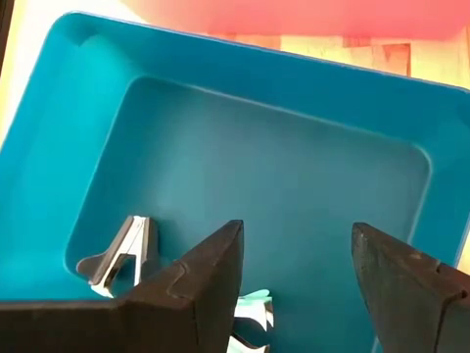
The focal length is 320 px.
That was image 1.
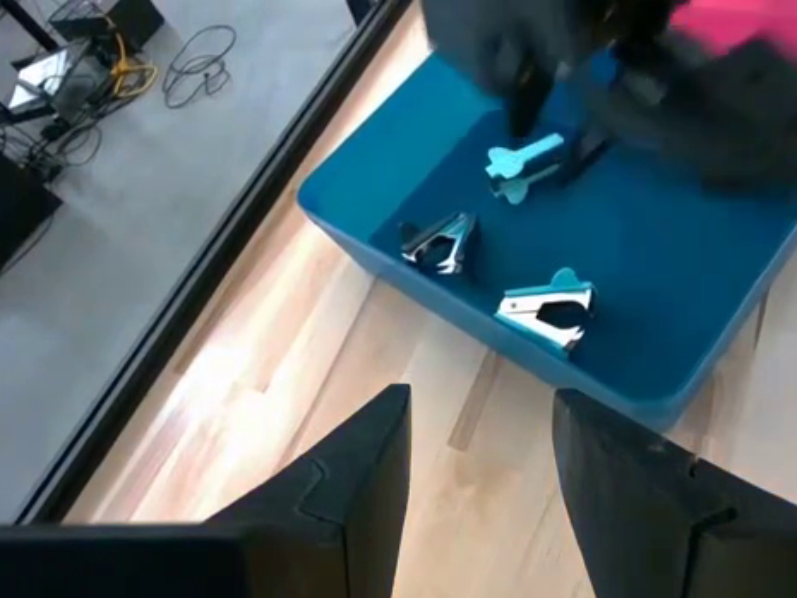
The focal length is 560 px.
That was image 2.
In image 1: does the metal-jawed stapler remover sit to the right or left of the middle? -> left
